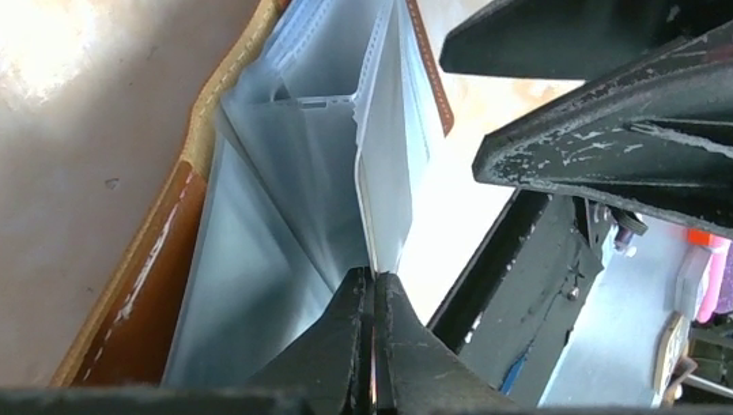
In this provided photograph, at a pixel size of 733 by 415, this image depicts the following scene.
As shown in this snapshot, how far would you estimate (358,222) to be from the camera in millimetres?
139

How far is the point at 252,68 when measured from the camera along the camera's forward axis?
12.3 cm

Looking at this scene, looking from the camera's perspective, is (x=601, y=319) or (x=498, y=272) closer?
(x=498, y=272)

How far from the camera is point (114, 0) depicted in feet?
0.380

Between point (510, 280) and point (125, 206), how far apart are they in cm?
21.9

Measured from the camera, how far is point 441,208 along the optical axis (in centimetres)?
23.3

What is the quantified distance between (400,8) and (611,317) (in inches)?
16.14

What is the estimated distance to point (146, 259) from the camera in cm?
12.0

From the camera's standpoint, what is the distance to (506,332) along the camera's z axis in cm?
30.6

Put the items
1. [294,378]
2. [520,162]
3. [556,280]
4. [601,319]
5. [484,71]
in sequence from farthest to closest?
[601,319], [556,280], [484,71], [520,162], [294,378]

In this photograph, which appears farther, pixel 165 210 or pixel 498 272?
pixel 498 272

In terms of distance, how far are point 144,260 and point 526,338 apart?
0.845ft

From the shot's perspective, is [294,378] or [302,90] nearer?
[294,378]

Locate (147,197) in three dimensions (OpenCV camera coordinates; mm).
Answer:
(-48, -2, 129)

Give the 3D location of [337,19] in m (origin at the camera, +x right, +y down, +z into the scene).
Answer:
(-0.007, -0.043, 0.135)

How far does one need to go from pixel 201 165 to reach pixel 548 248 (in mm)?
255

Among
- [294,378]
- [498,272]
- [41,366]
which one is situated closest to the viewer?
[294,378]

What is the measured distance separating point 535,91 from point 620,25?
120mm

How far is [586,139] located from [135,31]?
10.0 centimetres

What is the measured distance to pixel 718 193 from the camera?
0.494ft

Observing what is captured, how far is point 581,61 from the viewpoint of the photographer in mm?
174

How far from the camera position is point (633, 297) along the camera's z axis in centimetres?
54.0

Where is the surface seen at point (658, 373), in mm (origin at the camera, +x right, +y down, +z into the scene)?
(355, 201, 703)
